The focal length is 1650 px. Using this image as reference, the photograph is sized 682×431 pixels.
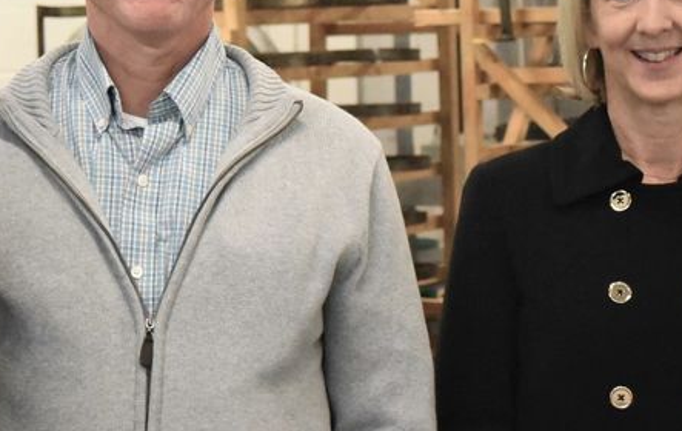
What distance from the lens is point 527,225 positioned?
8.06 feet

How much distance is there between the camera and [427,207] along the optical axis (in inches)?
313

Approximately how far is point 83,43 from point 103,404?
51cm

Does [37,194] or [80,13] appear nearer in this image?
[37,194]

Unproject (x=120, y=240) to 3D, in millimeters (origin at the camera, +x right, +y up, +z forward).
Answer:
(-286, -33, 2130)

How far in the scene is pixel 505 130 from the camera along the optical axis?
7430 mm

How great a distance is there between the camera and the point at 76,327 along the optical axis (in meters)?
2.09

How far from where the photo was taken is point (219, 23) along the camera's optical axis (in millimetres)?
6784

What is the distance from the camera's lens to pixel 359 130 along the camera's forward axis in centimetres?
229

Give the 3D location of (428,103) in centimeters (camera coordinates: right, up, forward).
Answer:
(52, 67, 989)

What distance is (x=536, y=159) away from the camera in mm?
2508

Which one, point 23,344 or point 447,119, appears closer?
point 23,344

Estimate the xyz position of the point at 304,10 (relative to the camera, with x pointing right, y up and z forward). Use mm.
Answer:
(-147, 822, 6578)

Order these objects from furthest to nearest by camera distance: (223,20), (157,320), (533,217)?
(223,20) → (533,217) → (157,320)

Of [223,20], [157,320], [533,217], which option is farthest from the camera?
[223,20]

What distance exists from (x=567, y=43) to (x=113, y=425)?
94 centimetres

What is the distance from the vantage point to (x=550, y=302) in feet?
7.94

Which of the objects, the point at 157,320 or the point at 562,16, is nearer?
the point at 157,320

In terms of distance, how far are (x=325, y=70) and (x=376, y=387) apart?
4.44 meters

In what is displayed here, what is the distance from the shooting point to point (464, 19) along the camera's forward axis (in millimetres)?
6298

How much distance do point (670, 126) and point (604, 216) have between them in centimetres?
16

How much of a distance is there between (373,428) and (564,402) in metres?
0.32

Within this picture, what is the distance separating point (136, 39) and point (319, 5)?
14.6 ft
